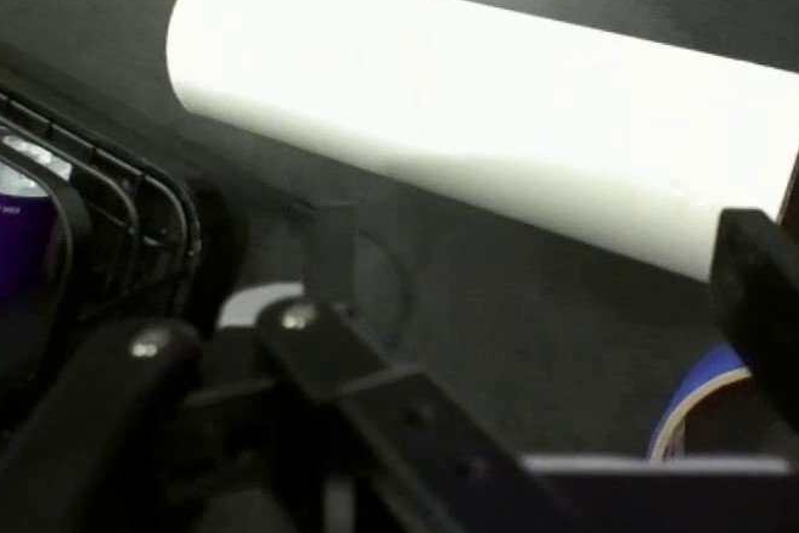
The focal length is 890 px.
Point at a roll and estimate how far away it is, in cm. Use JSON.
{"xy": [602, 134], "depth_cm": 24.9}
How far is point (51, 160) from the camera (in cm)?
35.3
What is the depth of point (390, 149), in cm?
28.3
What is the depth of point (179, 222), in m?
0.339
